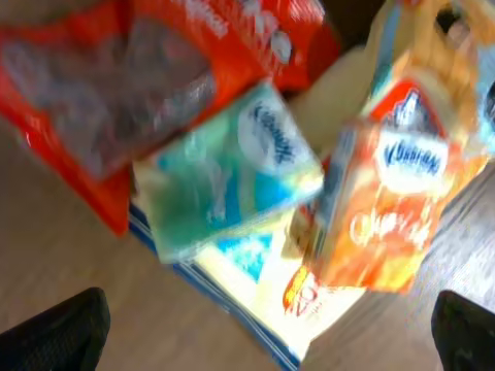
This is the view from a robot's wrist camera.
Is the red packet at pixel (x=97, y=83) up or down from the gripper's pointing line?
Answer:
Up.
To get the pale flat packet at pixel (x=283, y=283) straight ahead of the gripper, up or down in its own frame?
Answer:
Down.
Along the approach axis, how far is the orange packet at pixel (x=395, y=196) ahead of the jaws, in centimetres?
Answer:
5.6 centimetres.
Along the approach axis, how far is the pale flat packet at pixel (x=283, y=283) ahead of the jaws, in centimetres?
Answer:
6.6 centimetres.
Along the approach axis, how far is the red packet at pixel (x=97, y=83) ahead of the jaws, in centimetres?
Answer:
7.0 centimetres.
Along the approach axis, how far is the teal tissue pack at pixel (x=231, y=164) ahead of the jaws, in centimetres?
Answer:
6.0 centimetres.
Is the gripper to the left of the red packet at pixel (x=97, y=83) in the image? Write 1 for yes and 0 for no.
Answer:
0
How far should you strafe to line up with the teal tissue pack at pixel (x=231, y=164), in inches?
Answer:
0.6 inches to the left.
